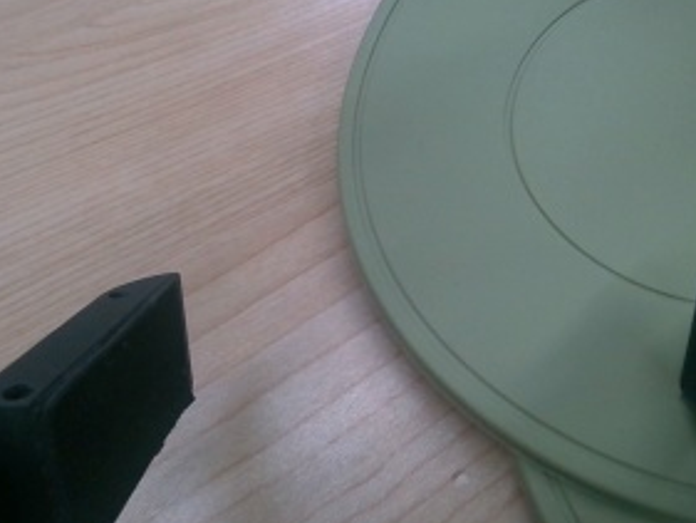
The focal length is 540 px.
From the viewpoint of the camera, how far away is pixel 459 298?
0.358 ft

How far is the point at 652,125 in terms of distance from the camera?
0.112 metres

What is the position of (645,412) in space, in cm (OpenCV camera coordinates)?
(4.9, 2.5, 8.6)

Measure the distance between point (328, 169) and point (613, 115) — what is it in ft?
0.225

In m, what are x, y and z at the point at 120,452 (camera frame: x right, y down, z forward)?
(-0.031, 0.026, 0.074)

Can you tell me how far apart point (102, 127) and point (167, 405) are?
0.320ft

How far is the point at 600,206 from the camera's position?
0.107m

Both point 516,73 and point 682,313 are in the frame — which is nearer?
point 682,313

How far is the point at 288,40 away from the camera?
0.163m

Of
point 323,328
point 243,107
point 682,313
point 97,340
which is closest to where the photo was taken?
point 97,340

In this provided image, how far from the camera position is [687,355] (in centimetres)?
8.5

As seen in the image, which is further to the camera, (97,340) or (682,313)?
(682,313)

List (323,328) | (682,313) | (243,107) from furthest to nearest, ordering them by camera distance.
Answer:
1. (243,107)
2. (323,328)
3. (682,313)

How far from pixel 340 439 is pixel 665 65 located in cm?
11.1

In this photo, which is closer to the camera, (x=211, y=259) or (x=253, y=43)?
(x=211, y=259)

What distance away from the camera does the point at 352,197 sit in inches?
4.76

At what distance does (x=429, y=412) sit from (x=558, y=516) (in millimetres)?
30

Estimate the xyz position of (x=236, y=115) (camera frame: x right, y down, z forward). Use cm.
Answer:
(-3.1, -4.0, 15.1)

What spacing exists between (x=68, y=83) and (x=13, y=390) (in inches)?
4.95

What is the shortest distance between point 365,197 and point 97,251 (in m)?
0.067

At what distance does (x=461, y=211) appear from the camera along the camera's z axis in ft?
0.386

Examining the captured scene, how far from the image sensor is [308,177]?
140 millimetres

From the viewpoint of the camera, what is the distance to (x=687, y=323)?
0.091 meters
